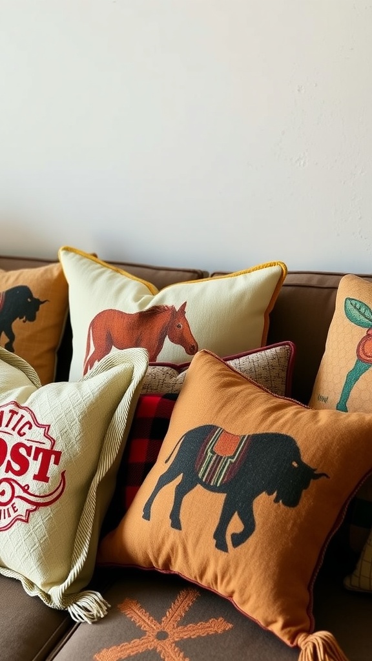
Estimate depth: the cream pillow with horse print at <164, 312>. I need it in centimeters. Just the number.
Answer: 214.0
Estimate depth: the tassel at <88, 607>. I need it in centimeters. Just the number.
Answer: 179.6
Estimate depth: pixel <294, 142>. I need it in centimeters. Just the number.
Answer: 222.5
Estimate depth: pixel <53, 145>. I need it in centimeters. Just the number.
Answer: 254.2
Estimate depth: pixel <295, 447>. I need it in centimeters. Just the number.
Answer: 170.7
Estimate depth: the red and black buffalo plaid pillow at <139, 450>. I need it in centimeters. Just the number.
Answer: 193.5
